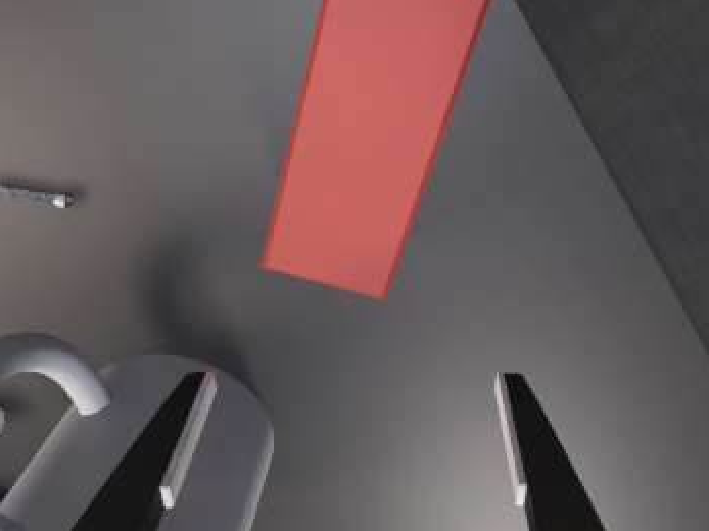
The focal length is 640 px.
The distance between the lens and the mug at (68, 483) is 16.8 centimetres.
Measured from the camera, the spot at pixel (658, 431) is 20.8 centimetres away.
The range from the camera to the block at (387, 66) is 12.7 centimetres.
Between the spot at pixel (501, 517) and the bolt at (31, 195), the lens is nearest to the bolt at (31, 195).
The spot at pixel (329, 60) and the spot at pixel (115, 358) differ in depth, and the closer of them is the spot at pixel (329, 60).
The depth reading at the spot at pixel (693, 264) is 17.7 centimetres.
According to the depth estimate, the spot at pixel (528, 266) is 18.2 centimetres from the camera.
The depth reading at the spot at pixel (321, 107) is 13.3 centimetres.
